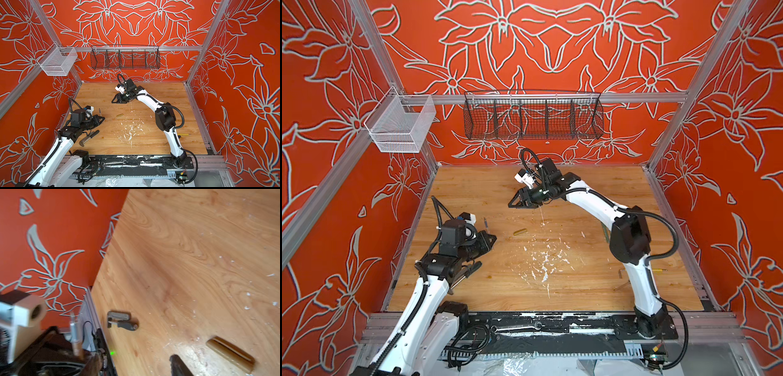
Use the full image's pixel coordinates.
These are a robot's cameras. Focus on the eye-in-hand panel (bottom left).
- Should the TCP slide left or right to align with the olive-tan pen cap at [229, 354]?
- right
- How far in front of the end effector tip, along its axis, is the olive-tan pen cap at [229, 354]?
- about 0.066 m
